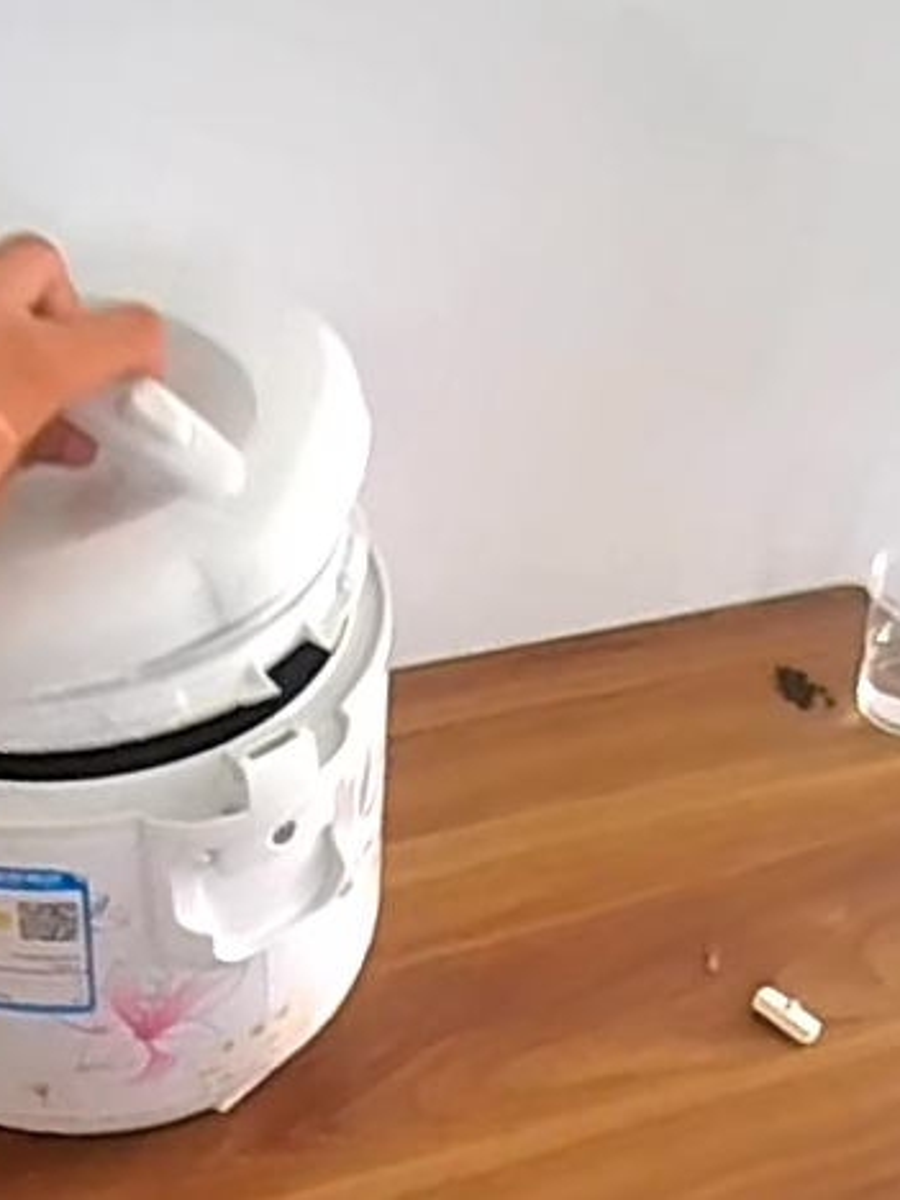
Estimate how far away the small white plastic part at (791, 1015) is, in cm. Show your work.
Endpoints: (755, 991), (819, 1038)
Actual size ≈ 3.1 cm
Apparent size = sqrt((819 - 755)^2 + (1038 - 991)^2) = 79 px
Focal length ≈ 1500 px
Depth = focal length * actual size / apparent size = 1500 * 3.1 / 79 = 58.9 cm
